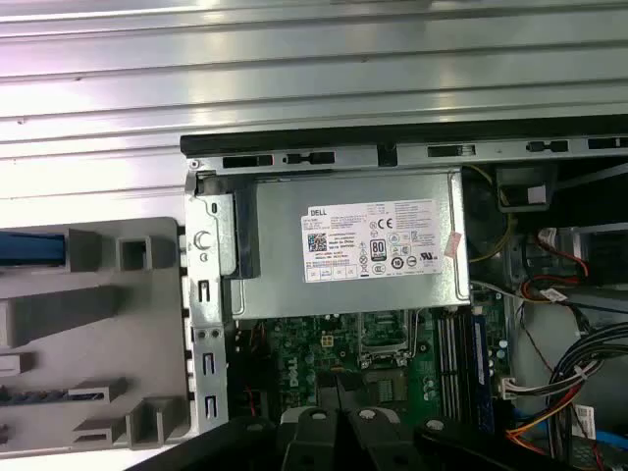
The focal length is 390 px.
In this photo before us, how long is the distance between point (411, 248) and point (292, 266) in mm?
68

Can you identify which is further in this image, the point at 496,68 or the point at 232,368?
the point at 496,68

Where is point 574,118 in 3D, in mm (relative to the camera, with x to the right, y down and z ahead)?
(147, -69, 215)

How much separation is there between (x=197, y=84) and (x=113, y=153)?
106 millimetres

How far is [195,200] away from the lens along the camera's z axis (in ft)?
0.68

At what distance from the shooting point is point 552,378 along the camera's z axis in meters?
0.33

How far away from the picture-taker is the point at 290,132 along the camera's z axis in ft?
0.68

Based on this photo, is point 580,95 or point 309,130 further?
point 580,95

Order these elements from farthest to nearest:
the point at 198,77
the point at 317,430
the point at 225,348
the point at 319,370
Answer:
the point at 198,77 → the point at 319,370 → the point at 225,348 → the point at 317,430

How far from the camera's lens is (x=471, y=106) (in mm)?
384

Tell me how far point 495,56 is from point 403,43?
3.66 inches

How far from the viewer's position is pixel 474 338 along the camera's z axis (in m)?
0.35

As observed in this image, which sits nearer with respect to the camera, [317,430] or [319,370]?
[317,430]

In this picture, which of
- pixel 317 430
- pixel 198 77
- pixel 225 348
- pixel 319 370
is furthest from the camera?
pixel 198 77

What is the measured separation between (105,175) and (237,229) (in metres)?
0.24

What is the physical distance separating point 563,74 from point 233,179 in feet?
1.21

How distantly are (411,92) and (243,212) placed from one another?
256 millimetres

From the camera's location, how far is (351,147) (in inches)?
8.35

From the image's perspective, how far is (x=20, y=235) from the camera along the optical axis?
0.28m

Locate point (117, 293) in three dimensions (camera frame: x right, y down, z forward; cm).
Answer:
(-18.4, 5.0, 36.5)

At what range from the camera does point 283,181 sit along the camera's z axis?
0.720ft

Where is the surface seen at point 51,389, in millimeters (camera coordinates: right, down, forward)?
(-242, 137, 357)

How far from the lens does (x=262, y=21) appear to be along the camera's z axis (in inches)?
15.09
